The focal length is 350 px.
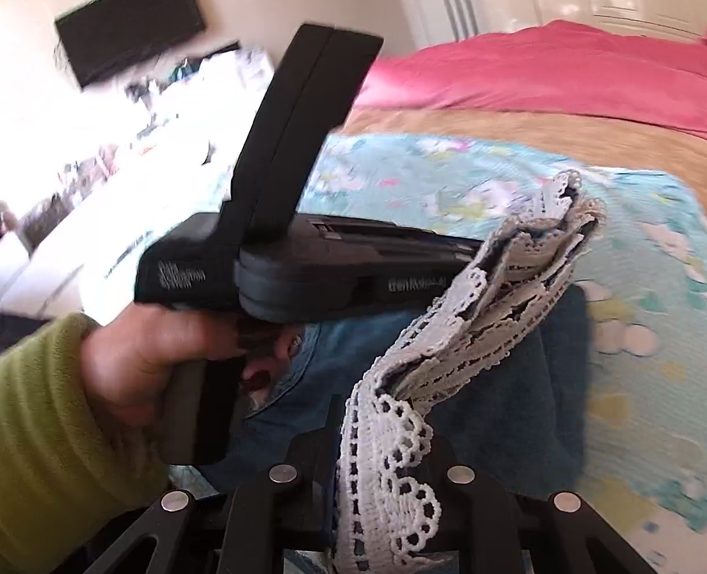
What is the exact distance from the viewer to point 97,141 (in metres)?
1.29

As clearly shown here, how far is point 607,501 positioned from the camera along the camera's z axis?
0.12 meters

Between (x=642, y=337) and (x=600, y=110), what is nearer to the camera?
(x=642, y=337)

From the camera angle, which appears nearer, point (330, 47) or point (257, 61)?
point (330, 47)

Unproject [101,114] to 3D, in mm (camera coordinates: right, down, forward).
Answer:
(-1262, -900, 1271)

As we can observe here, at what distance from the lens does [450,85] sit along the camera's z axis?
64.8 centimetres

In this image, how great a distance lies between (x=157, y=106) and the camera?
1.43 meters

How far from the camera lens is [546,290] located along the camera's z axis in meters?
0.11

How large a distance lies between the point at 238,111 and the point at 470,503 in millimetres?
1856

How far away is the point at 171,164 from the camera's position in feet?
4.55

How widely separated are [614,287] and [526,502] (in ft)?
0.75

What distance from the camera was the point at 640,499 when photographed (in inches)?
4.24

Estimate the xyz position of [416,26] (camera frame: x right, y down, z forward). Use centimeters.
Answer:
(58.1, -263.6, 277.7)

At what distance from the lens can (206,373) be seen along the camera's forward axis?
0.13m

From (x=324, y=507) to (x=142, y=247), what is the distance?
2.354 ft

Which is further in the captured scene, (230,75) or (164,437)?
(230,75)

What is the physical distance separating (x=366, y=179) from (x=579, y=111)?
17.44 inches
